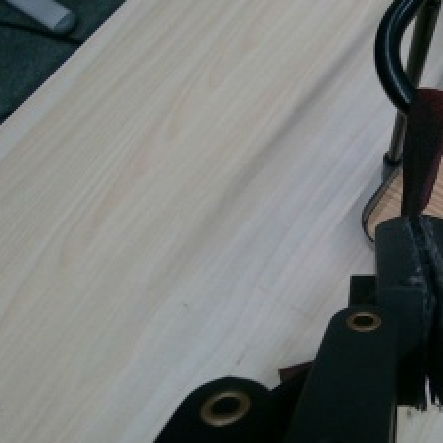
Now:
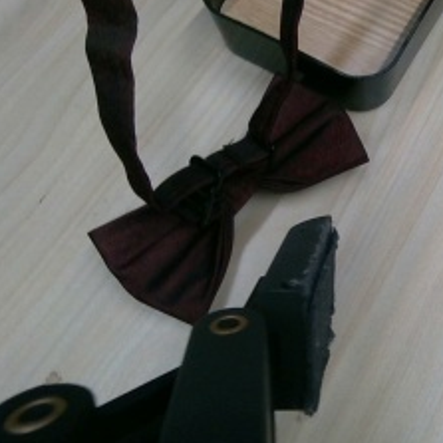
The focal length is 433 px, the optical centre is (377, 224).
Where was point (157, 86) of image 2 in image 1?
[317, 275]
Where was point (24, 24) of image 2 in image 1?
[222, 220]
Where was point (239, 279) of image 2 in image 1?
hidden
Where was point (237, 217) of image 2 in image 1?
hidden
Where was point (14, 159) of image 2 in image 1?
[219, 329]
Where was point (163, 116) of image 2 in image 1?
[322, 299]
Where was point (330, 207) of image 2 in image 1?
out of view
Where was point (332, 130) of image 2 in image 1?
out of view
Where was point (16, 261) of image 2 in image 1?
hidden
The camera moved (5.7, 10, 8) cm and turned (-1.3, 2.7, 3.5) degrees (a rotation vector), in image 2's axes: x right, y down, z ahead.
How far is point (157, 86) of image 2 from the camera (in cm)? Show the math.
Match in image 1: (317, 275)
Lens distortion: small
Without the rotation = (317, 275) rotated by (1.3, -2.7, -3.5) degrees = (299, 270)
Parallax in y = 270 − 86 = 184 px
Pixels from centre = 270 − 224 = 46 px
Depth = (focal length × move down − pixels from centre × move ahead) ÷ parallax = (433 × 10 − 46 × 8) ÷ 184 = (4330 − 368) ÷ 184 = 3962 ÷ 184 = 21.5 cm
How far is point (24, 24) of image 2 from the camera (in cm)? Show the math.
Match in image 1: (222, 220)
Lens distortion: small
Without the rotation = (222, 220) rotated by (1.3, -2.7, -3.5) degrees = (198, 220)
Parallax in y = 220 − 24 = 196 px
Pixels from centre = 220 − 224 = -4 px
Depth = (focal length × move down − pixels from centre × move ahead) ÷ parallax = (433 × 10 − (-4) × 8) ÷ 196 = (4330 − (-32)) ÷ 196 = 4362 ÷ 196 = 22.3 cm
